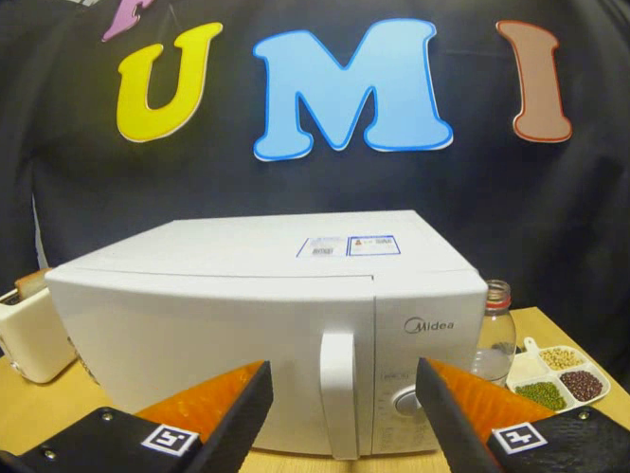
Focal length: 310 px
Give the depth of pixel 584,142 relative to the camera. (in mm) 401
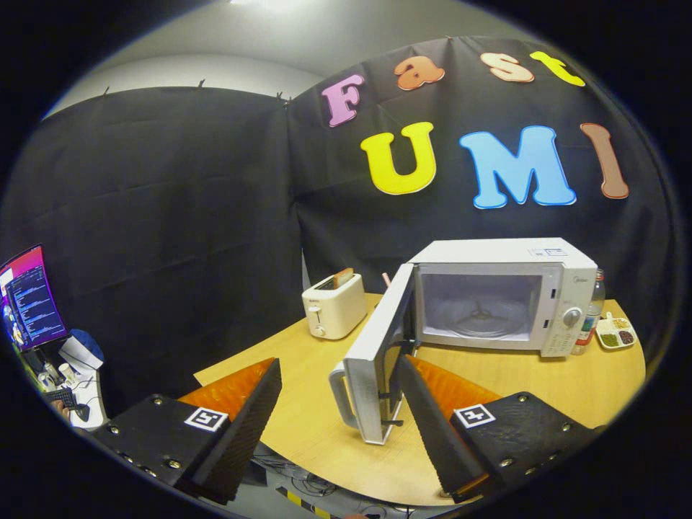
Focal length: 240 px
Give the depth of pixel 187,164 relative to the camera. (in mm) 743
